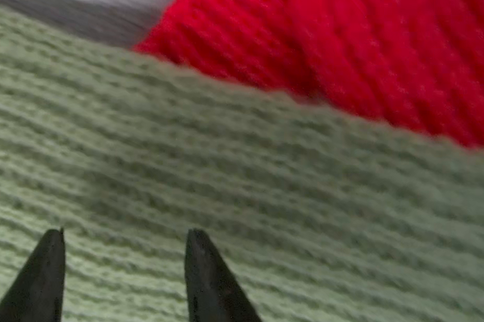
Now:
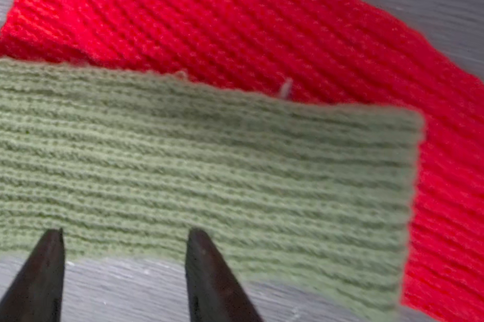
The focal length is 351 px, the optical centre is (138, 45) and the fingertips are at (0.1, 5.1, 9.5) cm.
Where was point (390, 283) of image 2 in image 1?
out of view
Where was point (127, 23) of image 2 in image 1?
[410, 45]
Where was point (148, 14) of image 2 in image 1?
[446, 35]
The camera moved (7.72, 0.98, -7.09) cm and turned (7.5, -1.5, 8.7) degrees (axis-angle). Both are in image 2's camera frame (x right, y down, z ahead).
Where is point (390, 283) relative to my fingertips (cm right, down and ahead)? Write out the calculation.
Same point in image 1: out of view, so can't triangulate
Depth ≈ 16.3 cm
Right of the camera ≈ 11.8 cm
Down from the camera ≈ 10.4 cm
Offset = (right, down, depth) - fingertips = (11.8, 10.4, 16.3) - (0.1, 5.1, 9.5) = (11.7, 5.3, 6.8) cm
Is that point where the fingertips would close? no
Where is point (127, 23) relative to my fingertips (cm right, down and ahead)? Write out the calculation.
Same point in image 1: (410, 45)
Lens distortion: small
With the camera's turn undone = (410, 45) rotated by (-7.5, 1.5, -8.7) degrees = (426, 49)
Parallax in x = 426 - 127 = 299 px
Pixels from centre = 426 - 138 = 288 px
Depth = (focal length × move right - pixels from centre × move ahead) / parallax = (351 × 7.72 - 288 × (-7.09)) / 299 = (2709.72 - (-2041.92)) / 299 = 4751.64 / 299 = 15.9 cm
Right of the camera = (x - centre x) × depth / focal length = (127 - 138) × 15.9 / 351 = -0.5 cm
Down from the camera = (y - centre y) × depth / focal length = (23 - 45) × 15.9 / 351 = -1.0 cm
Offset = (right, down, depth) - fingertips = (-0.5, -1.0, 15.9) - (0.1, 5.1, 9.5) = (-0.6, -6.1, 6.4) cm
Is that point where the fingertips would close? no
